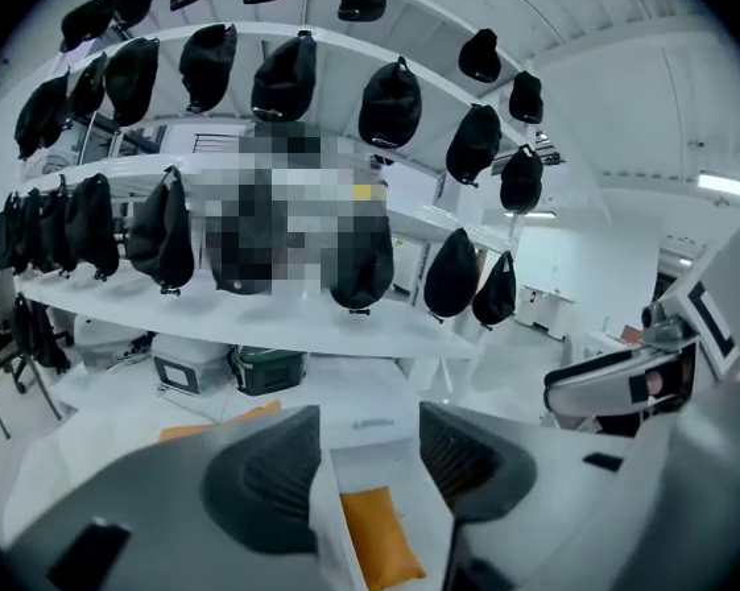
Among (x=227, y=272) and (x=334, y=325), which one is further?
(x=334, y=325)

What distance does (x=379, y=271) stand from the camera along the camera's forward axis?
17.55 inches

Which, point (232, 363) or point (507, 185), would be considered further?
point (232, 363)

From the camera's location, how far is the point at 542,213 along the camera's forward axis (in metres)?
3.226

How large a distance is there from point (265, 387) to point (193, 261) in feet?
2.062

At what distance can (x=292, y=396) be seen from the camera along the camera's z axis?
2.649ft

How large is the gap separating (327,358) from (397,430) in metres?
0.624

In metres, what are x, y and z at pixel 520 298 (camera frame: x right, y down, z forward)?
(3.087, 0.027, 3.529)

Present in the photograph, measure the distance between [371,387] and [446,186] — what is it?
124.4 cm

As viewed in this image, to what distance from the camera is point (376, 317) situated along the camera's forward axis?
79.9 centimetres

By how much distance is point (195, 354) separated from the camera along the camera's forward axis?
615mm

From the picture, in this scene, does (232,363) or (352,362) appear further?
(352,362)

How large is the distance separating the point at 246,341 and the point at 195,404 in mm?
518

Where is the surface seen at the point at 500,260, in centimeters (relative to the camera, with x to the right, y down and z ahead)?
(45.1, -12.7, 61.7)

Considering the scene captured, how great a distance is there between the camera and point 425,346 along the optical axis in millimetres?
644

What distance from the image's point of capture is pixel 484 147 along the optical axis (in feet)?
1.371

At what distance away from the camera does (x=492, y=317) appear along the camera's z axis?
0.640 meters
